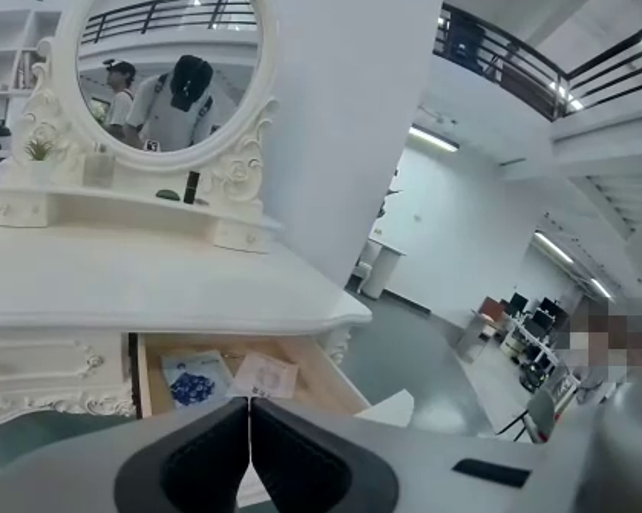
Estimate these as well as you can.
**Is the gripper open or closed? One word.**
Closed

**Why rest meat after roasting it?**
Resting lets the juices settle so the meat stays moist when it's cut.

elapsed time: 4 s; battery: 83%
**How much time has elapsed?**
The elapsed time is 4 seconds.

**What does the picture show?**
A gripper is in front of an ornate white dressing table with an open drawer, in a large room with desks and a railed upper level.

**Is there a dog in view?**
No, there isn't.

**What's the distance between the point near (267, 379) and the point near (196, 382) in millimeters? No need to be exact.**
131

